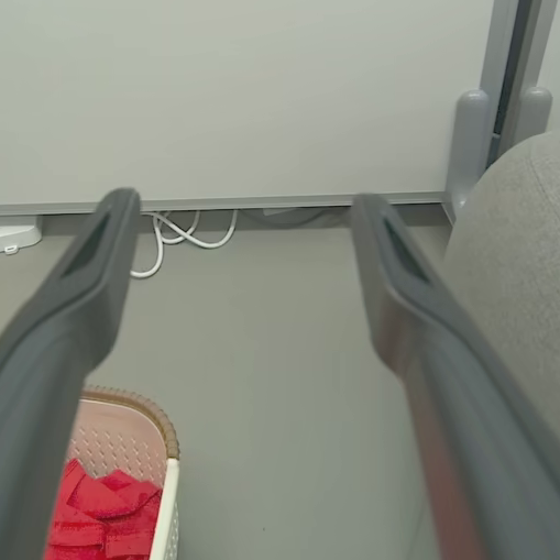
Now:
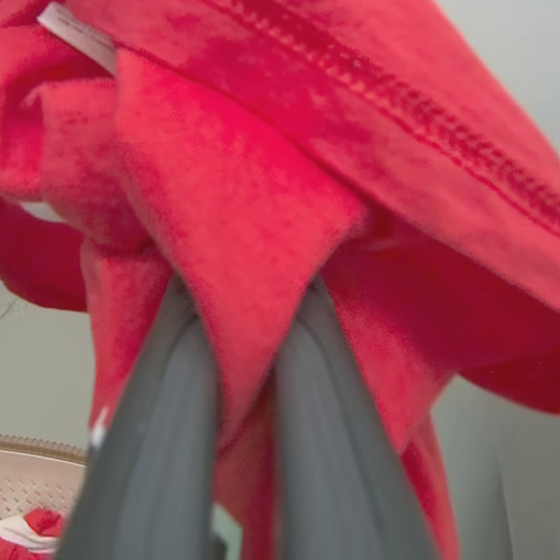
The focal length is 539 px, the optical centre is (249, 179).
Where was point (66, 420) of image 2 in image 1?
hidden
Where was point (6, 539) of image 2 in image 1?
out of view
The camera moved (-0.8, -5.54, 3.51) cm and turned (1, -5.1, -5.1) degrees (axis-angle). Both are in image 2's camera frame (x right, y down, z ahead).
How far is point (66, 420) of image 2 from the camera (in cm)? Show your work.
Match in image 1: hidden, so can't triangulate
Estimated depth ≈ 65.5 cm
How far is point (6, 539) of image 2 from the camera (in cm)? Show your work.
Match in image 1: out of view, so can't triangulate
Estimated depth ≈ 48.7 cm
